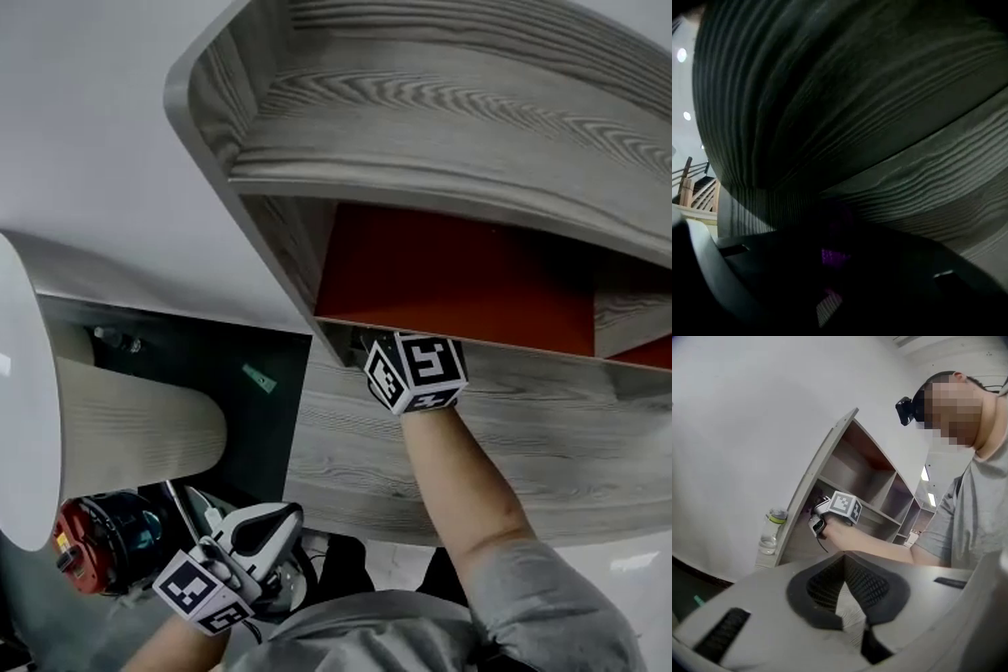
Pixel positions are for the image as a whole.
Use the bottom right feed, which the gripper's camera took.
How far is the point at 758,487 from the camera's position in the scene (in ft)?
0.98

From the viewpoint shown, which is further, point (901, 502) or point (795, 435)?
point (901, 502)

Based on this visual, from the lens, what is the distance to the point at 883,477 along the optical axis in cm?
47.0

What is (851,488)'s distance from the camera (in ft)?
1.59

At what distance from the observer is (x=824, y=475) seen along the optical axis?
1.316ft

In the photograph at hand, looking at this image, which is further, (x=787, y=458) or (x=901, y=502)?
(x=901, y=502)

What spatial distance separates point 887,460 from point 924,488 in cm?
387.5

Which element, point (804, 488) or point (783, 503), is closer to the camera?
point (804, 488)

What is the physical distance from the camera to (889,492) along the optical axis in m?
0.65

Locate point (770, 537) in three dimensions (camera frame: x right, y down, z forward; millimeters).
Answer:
(-272, 131, 345)

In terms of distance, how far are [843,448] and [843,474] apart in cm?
11.5

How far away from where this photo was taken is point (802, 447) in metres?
0.33

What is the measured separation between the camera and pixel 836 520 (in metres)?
0.29

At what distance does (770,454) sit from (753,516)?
0.24 meters

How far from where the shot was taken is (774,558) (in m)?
0.30

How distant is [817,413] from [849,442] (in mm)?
174

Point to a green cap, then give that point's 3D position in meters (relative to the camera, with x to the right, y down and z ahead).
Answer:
(776, 519), at (-0.205, 0.053, 0.297)

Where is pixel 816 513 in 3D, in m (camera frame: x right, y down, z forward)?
(-0.070, 0.028, 0.301)
